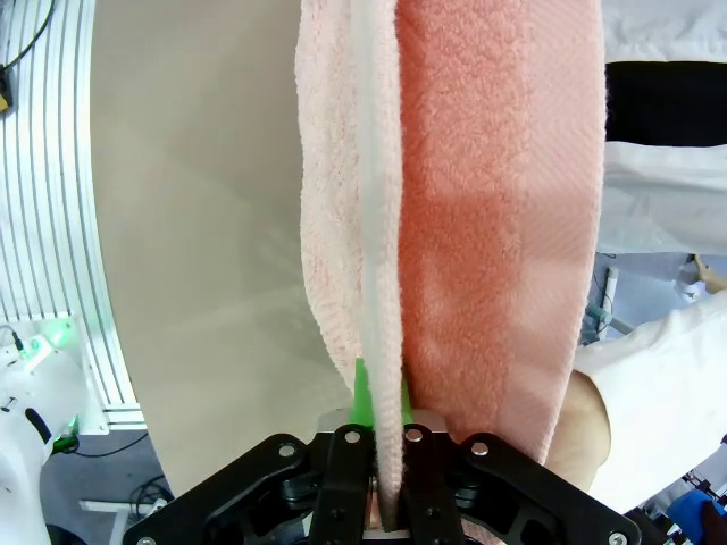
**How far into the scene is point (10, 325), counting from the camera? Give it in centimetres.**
53.1 centimetres

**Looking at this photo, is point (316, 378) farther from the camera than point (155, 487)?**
no

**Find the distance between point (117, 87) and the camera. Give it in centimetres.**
38.5 centimetres

